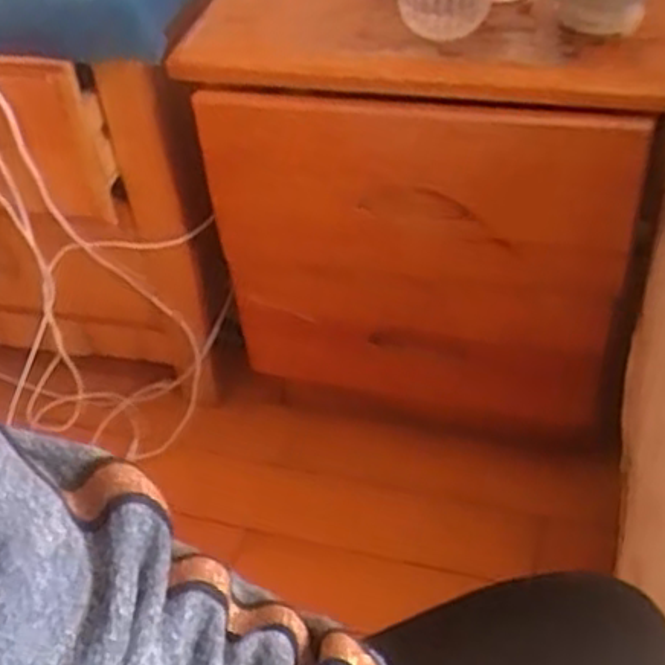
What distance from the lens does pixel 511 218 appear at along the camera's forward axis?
2.640 ft

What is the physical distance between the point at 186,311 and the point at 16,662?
82.1cm

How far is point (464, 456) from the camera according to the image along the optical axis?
3.375ft

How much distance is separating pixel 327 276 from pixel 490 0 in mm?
280

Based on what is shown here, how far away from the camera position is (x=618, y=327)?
0.844 m

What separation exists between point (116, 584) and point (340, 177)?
604 millimetres

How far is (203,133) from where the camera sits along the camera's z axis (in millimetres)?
848

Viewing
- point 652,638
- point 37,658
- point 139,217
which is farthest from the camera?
point 139,217

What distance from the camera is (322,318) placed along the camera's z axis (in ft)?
3.163

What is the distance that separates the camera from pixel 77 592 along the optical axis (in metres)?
0.258

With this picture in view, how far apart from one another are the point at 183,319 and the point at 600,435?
451 mm

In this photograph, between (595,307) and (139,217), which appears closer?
(595,307)

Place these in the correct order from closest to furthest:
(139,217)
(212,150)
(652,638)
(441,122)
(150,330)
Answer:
1. (652,638)
2. (441,122)
3. (212,150)
4. (139,217)
5. (150,330)

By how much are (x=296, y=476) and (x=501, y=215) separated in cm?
39.9

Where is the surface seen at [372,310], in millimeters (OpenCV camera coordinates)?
(39, -20, 936)

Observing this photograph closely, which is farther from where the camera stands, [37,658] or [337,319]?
[337,319]

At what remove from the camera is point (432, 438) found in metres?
1.053

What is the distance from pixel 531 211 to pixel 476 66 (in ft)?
0.400

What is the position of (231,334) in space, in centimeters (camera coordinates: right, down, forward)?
(-12.5, 0.5, 120.0)

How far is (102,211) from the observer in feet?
3.103

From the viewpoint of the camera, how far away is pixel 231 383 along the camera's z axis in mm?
1194

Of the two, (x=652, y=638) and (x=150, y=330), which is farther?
(x=150, y=330)

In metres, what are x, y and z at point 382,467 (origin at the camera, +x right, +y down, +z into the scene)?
(0.054, 0.149, 1.047)
